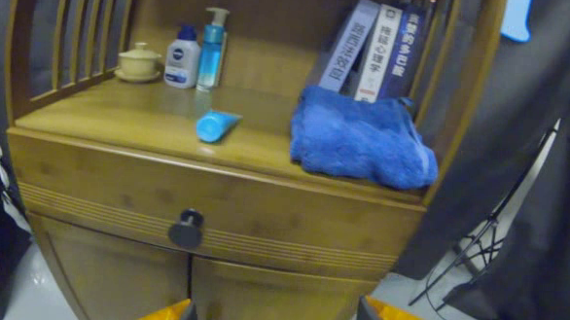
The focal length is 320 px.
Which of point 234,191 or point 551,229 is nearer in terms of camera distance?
point 234,191

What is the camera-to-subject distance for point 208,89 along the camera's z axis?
23.13 inches

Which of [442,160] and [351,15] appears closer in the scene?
[442,160]

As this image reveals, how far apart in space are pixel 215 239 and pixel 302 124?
7.54 inches

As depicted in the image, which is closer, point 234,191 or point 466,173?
point 234,191

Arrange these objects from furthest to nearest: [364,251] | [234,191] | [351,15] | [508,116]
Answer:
[508,116]
[351,15]
[364,251]
[234,191]

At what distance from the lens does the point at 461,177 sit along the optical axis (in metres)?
0.81

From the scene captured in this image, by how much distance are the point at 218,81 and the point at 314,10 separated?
0.26 meters

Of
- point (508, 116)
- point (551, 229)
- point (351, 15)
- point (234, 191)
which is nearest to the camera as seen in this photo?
point (234, 191)

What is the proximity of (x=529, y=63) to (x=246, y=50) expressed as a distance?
2.389 ft

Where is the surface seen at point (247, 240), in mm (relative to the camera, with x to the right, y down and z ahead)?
(-46, 112, 375)

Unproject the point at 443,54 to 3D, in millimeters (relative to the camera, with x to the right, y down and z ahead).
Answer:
(215, -170, 378)

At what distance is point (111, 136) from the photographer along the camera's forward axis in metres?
0.34

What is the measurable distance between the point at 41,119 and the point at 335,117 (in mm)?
390

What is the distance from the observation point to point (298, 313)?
460 millimetres

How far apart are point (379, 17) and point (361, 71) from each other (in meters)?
0.11

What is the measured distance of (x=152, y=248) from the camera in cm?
38.7

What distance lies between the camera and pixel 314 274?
40.9cm

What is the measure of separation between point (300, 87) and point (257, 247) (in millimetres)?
416

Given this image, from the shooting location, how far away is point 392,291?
1.05 m

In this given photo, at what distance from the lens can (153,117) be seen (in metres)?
0.42

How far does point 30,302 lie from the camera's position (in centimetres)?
62.4

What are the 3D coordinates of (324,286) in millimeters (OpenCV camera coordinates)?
(57, 206, 420)
